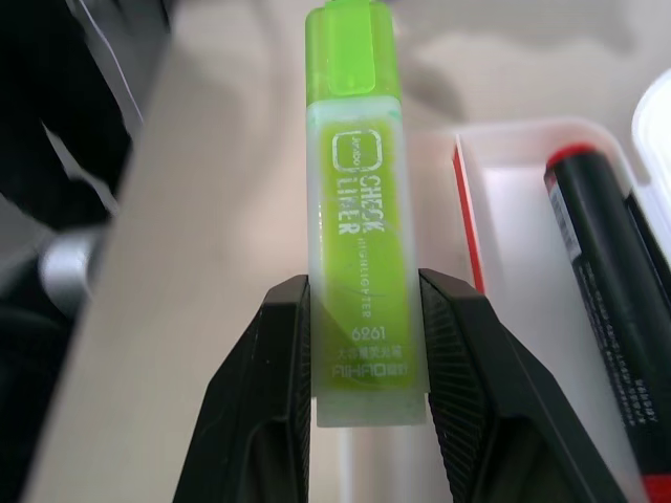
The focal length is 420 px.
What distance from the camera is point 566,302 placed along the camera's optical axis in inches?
5.18

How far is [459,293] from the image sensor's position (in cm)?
7.6

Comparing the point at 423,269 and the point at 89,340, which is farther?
the point at 89,340

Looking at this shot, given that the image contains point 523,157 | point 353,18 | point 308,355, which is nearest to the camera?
point 308,355

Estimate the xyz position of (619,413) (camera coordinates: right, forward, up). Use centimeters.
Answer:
(8.2, 11.5, -4.6)

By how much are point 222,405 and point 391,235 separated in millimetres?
47

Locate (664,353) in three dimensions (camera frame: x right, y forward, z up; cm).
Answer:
(8.9, 10.9, -2.8)

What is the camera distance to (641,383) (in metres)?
0.11

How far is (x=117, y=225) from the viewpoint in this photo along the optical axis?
0.645ft

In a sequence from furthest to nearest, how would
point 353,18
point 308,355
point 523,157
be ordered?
point 523,157 > point 353,18 > point 308,355

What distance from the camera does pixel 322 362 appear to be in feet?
0.27

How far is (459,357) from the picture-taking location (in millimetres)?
66

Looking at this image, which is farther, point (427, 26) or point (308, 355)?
point (427, 26)

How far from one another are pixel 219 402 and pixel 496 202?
123 mm

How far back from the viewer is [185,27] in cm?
26.8

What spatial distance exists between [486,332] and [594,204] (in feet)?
0.30

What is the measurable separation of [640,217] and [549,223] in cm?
2.6

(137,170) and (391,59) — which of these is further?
(137,170)

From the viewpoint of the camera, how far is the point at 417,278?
0.09 m

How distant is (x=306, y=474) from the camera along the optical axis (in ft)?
0.23

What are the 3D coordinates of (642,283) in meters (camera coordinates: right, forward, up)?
(0.090, 0.118, -0.009)

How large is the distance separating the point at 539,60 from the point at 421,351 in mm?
160

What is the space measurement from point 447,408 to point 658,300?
86 millimetres
